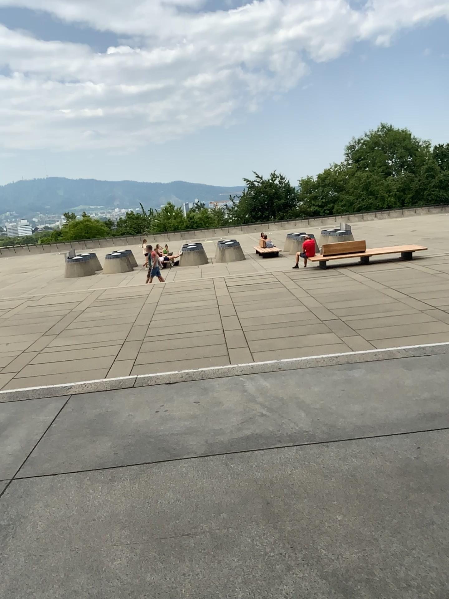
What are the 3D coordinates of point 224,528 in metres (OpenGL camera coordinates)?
(0.00, -1.04, -2.25)

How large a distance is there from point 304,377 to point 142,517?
215cm

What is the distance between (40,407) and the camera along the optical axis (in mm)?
3990

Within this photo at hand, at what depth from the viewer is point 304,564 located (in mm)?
1980

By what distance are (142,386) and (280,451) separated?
5.95 ft

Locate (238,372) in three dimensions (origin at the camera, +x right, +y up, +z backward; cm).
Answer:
(12, -68, -457)

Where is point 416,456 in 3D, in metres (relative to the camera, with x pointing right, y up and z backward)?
(1.03, -0.86, -2.69)

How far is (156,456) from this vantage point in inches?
118

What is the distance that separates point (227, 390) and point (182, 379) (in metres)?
0.60

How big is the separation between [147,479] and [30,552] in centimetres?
70

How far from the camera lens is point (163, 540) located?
86.7 inches

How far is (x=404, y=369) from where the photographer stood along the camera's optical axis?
404 cm

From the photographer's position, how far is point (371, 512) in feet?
7.40

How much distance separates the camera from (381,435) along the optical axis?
298 cm

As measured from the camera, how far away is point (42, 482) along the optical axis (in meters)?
2.82

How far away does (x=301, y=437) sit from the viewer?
10.0 feet

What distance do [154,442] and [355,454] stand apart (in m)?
1.24
